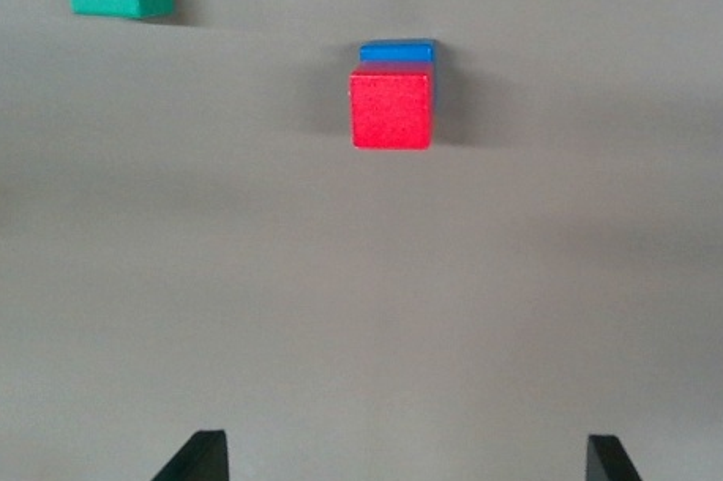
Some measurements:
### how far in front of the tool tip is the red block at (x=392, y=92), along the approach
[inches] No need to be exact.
9 inches.

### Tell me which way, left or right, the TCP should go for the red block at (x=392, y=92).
Left.

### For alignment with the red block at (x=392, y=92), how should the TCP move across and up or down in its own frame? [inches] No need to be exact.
1 inch left / 5 inches up.

